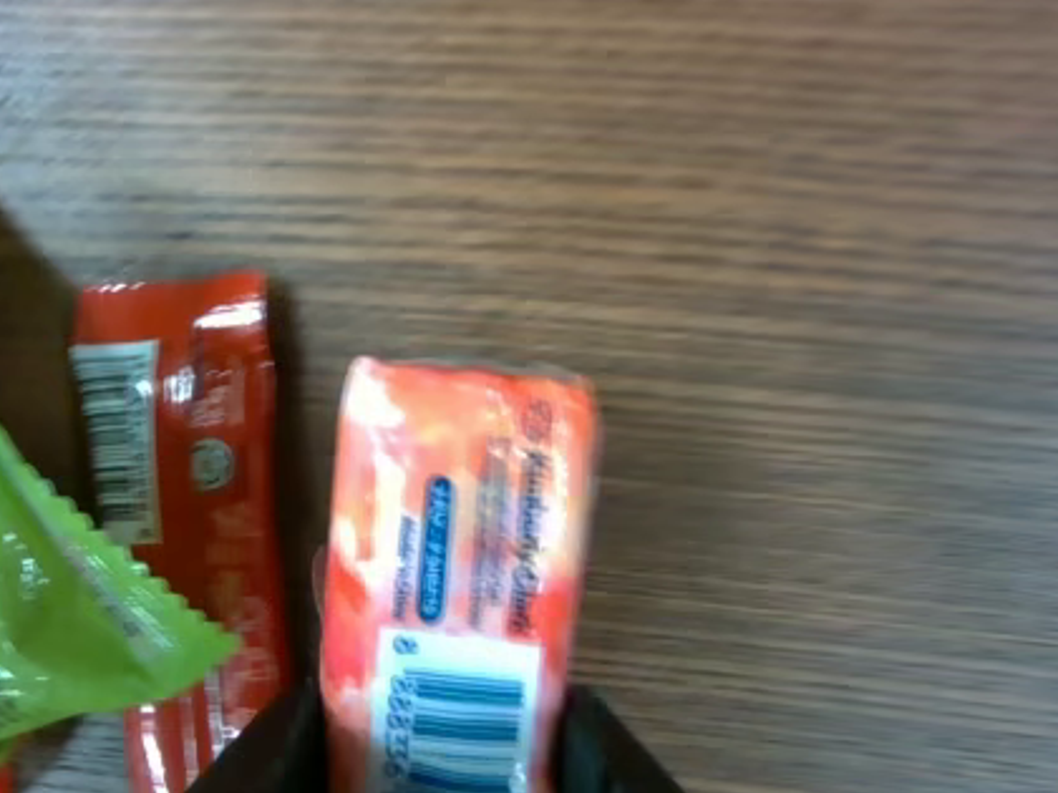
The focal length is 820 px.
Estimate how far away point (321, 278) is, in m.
0.132
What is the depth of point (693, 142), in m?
0.124
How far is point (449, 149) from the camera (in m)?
0.128
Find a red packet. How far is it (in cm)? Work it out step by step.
Location: (464, 439)
Edges: (322, 615), (571, 636)
Apparent span = √((571 - 322)² + (636 - 615)²) = 250 px
Actual span ≈ 2.6 cm
Distance from the camera = focal length × actual span / apparent span = 820 × 2.6 / 250 = 8.5 cm
